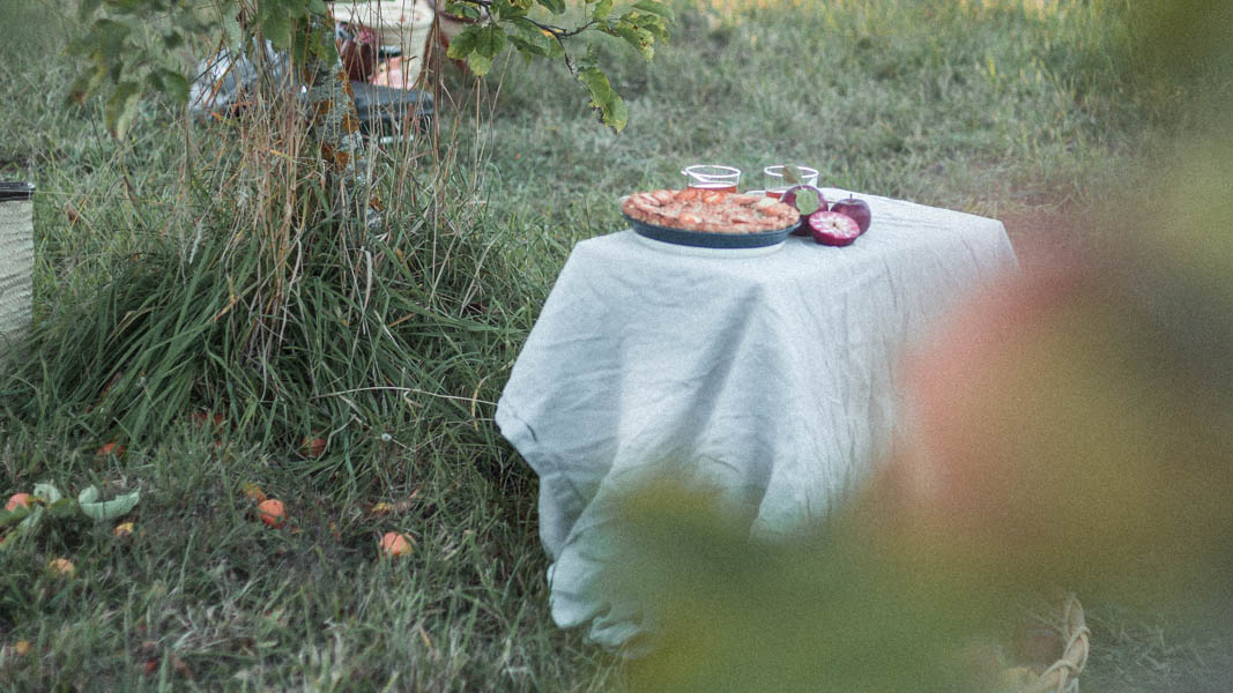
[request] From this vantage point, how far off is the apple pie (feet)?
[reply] Looks like 8.7 ft.
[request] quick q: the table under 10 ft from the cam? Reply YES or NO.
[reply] YES
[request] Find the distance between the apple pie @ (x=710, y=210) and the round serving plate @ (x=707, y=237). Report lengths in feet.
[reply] Estimated: 0.3 ft.
